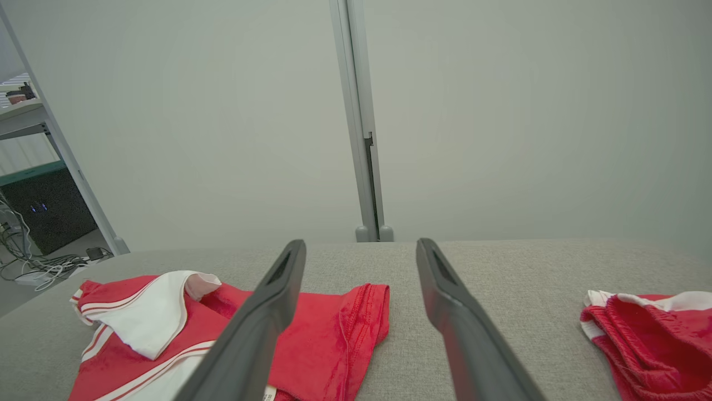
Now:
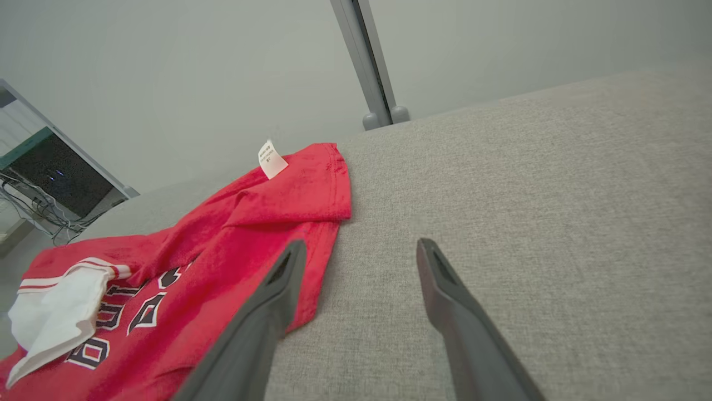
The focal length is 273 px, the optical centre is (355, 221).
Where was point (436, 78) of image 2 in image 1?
[417, 211]
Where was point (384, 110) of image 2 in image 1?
[374, 226]
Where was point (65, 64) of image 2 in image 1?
[120, 129]
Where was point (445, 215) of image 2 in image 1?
[417, 312]
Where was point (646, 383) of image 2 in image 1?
out of view
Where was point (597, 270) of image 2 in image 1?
hidden
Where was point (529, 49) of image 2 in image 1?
[485, 207]
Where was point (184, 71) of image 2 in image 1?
[222, 161]
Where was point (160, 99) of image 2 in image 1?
[191, 175]
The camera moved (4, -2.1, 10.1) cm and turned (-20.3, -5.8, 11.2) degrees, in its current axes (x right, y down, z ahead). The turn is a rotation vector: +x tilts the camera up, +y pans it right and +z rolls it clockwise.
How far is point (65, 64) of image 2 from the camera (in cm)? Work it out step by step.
Match in image 1: (120, 129)
Lens distortion: too large to triangulate
Depth by eye: about 67.4 cm
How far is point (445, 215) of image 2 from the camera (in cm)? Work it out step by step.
Match in image 1: (417, 312)
Lens distortion: small
Without the rotation = (417, 312) rotated by (20.3, 5.8, -11.2) degrees = (451, 198)
Disparity in y = 198 - 215 = -17 px
Pixels from centre = 198 - 221 = -23 px
Depth = (focal length * move down - pixels from centre * move ahead) / disparity = (273 * (-2.1) - (-23) * 10.1) / (-17) = (-573.3 - (-232.3)) / (-17) = -341 / (-17) = 20.1 cm
